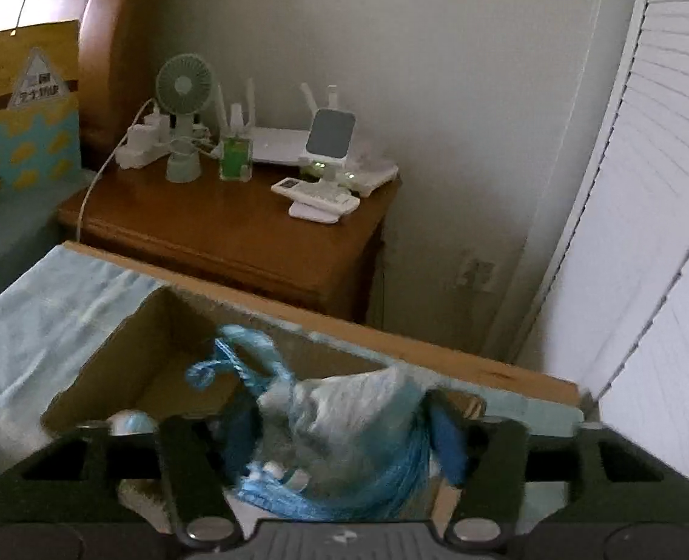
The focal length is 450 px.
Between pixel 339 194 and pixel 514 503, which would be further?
pixel 339 194

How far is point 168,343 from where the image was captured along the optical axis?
0.317 metres

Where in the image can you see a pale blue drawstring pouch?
(342,424)

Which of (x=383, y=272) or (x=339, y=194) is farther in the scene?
(x=383, y=272)

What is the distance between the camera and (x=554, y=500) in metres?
0.260

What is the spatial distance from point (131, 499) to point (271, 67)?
0.806 meters

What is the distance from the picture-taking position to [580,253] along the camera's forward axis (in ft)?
2.152

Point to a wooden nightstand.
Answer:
[239,236]

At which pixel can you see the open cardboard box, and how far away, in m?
(142, 363), 0.288 m

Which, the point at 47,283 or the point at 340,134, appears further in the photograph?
the point at 340,134

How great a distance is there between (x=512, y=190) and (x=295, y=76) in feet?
1.515

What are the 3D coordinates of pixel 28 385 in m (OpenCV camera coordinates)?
(-0.253, 0.082, 0.292)

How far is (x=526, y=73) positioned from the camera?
676 mm

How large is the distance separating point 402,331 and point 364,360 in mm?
794

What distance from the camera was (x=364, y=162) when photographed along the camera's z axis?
30.15 inches

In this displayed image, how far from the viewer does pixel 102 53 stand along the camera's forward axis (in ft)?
2.138

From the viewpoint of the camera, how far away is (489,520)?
0.183 ft

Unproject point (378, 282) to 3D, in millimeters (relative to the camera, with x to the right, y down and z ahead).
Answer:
(71, 5, 962)

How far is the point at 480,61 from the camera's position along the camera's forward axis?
691mm

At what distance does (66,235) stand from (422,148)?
0.648 metres
